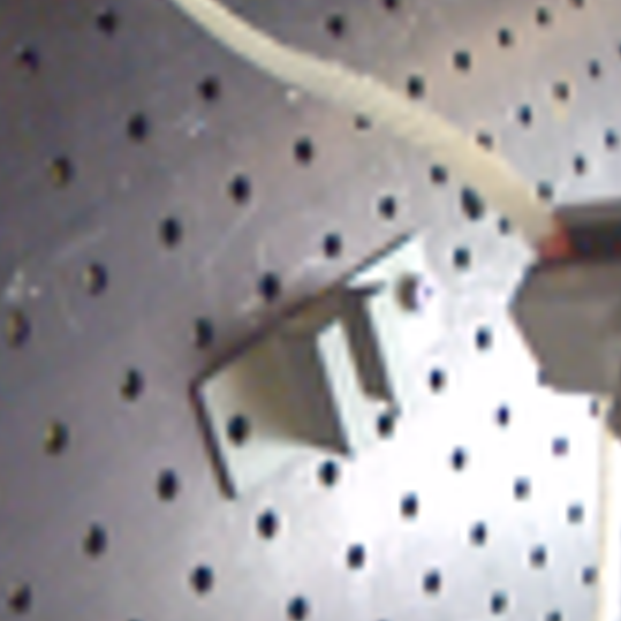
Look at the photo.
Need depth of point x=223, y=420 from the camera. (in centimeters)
23.1
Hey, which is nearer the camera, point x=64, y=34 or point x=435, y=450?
point x=64, y=34
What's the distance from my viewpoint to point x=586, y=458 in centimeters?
31.9
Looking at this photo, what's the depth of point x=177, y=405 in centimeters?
22.9
